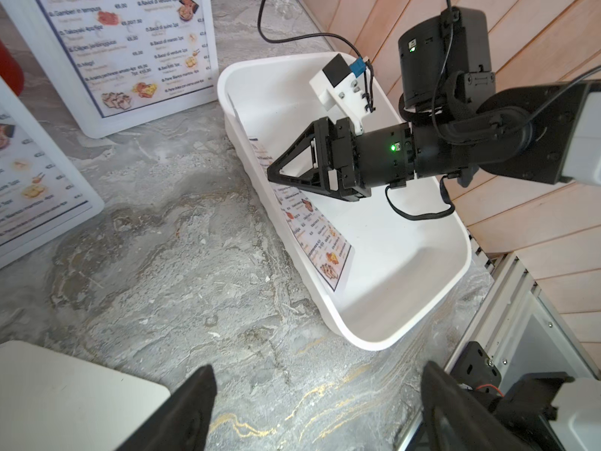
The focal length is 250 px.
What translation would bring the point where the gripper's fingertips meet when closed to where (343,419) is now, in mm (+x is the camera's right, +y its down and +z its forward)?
(44, 159, 192)

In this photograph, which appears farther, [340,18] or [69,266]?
[340,18]

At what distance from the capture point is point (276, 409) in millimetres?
270

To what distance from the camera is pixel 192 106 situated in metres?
0.35

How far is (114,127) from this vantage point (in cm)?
29.9

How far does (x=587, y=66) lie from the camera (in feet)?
0.98

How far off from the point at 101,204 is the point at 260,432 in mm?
272

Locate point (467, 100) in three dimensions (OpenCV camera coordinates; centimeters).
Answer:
(14.0, -9.7, 20.3)

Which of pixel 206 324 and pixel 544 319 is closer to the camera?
pixel 206 324

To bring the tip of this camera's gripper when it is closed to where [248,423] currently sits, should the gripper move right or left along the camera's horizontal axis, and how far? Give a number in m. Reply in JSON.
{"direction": "left", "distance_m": 0.059}

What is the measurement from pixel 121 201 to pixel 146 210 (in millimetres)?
25

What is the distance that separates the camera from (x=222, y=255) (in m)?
0.30

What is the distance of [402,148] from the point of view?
0.24 metres

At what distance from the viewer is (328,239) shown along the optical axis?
34.6cm

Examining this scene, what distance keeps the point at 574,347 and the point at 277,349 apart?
0.58 m

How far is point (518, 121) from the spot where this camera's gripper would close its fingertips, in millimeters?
202

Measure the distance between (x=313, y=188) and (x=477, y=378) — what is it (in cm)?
35.7

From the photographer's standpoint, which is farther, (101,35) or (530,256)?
(530,256)

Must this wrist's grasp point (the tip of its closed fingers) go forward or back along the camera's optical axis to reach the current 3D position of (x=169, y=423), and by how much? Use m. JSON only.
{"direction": "back", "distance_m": 0.025}

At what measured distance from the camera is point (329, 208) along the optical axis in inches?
14.50

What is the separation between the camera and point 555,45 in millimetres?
313

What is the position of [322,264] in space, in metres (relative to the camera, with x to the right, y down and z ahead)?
(0.029, 0.048, 0.322)

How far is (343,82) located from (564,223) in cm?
44.4

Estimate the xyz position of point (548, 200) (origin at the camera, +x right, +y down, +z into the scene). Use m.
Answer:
(0.421, -0.040, 0.399)

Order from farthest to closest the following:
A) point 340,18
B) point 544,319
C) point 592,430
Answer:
1. point 340,18
2. point 544,319
3. point 592,430

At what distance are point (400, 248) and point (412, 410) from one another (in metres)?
0.21

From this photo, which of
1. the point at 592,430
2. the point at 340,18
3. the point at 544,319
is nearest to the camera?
the point at 592,430
